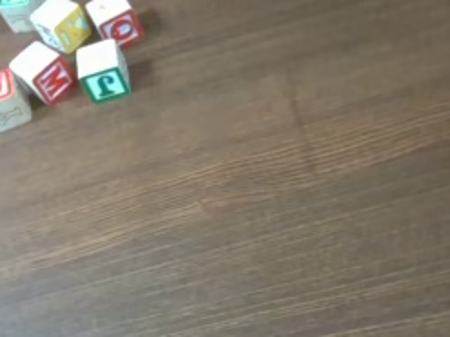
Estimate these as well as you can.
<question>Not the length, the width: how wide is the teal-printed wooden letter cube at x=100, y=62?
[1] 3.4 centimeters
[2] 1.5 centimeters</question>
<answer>[1]</answer>
